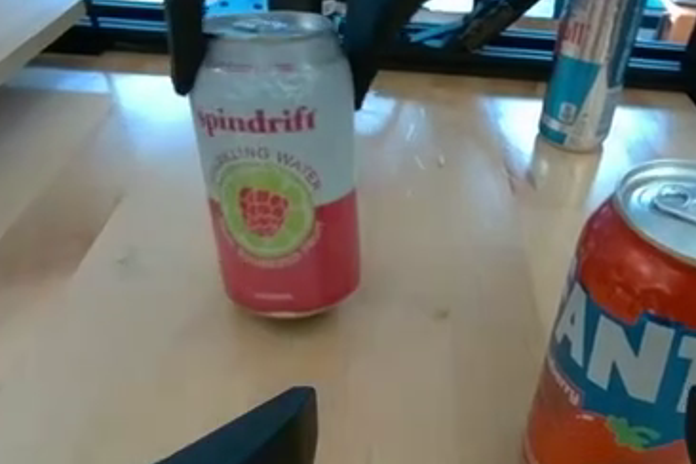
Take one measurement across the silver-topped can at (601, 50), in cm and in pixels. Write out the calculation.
Actual size ≈ 4.9 cm
Edges: (557, 38), (627, 57)
Size in the image = √((627 − 557)² + (57 − 38)²) = 73 px
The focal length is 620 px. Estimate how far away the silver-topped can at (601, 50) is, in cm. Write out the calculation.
Depth = focal length × actual size / size in the image = 620 × 4.9 / 73 = 41.6 cm
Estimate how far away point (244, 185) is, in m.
0.23
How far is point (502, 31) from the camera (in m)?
0.52
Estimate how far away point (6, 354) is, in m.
0.26
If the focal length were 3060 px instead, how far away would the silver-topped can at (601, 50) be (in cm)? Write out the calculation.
Depth = focal length × actual size / size in the image = 3060 × 4.9 / 73 = 205.4 cm
